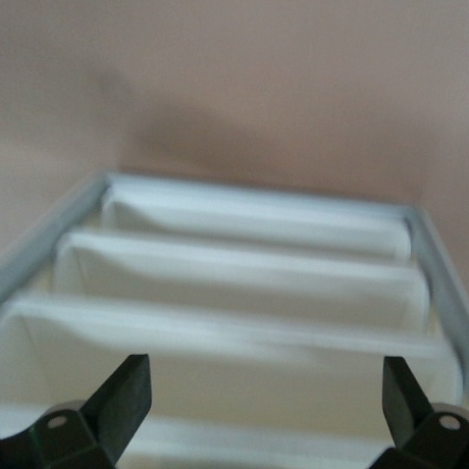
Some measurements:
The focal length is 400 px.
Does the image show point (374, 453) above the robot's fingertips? no
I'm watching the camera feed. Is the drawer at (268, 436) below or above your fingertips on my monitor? below
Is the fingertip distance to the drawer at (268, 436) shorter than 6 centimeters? yes
